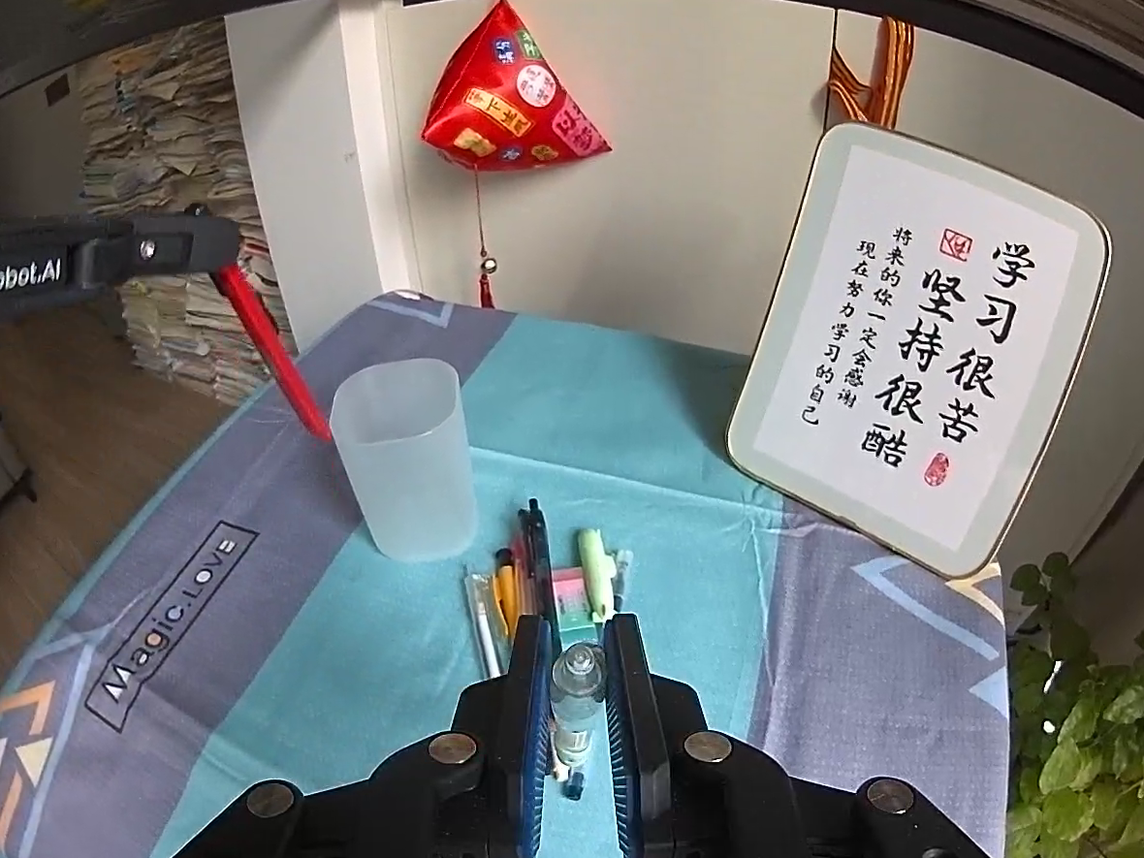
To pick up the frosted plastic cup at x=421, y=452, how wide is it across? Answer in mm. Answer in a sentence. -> The frosted plastic cup at x=421, y=452 measures 66 mm across.
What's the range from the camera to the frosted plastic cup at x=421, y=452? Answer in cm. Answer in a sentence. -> The distance between the lens and the frosted plastic cup at x=421, y=452 is 28.4 cm.
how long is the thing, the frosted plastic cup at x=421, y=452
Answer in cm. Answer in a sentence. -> Taking its longest dimension, the frosted plastic cup at x=421, y=452 measures about 11.4 cm.
